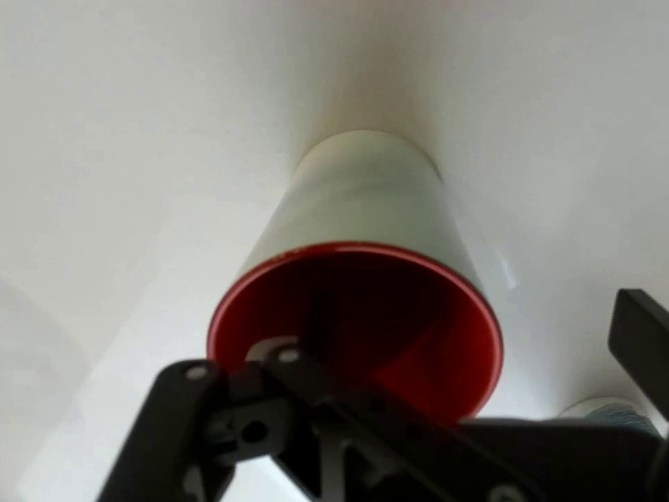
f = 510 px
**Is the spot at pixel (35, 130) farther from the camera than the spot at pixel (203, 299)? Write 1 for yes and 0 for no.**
0

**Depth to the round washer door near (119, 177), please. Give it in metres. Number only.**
No round washer door in this image.

